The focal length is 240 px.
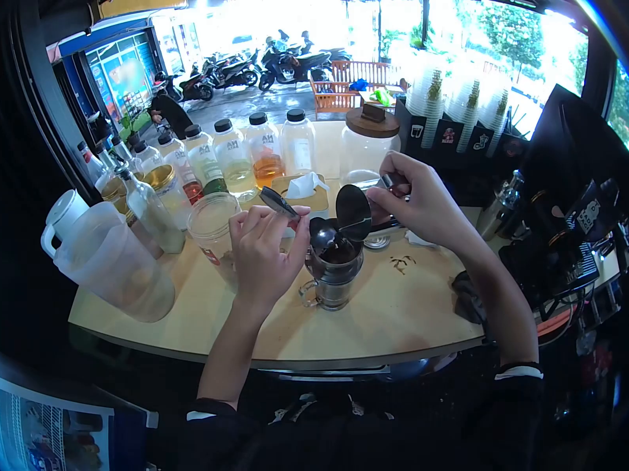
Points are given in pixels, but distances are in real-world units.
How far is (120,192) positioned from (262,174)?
39.9 centimetres

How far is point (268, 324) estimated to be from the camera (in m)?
0.437

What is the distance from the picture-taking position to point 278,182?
0.548 metres

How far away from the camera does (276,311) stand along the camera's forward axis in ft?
1.472

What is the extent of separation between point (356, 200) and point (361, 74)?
16.197 ft

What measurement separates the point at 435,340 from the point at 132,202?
682mm

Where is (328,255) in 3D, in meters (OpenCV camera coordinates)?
(0.022, 0.031, 0.369)

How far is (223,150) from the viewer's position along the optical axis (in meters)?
0.564

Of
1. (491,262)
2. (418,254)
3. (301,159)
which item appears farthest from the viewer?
(301,159)

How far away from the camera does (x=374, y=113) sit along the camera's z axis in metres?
0.477

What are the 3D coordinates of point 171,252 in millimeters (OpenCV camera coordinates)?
(-358, 41, 533)

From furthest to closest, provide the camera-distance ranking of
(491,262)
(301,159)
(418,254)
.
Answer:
(301,159) > (418,254) > (491,262)

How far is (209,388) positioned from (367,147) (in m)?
0.570

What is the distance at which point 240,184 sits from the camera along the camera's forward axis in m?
0.617

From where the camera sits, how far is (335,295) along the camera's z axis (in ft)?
1.362

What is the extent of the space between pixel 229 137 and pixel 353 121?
290 mm

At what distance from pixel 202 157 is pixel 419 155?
56.7cm

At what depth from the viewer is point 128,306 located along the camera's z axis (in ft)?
1.320

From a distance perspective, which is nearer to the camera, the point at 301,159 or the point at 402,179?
the point at 402,179

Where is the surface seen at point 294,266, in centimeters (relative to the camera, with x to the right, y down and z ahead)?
(-2.1, 3.3, 26.1)

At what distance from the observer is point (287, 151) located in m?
0.565
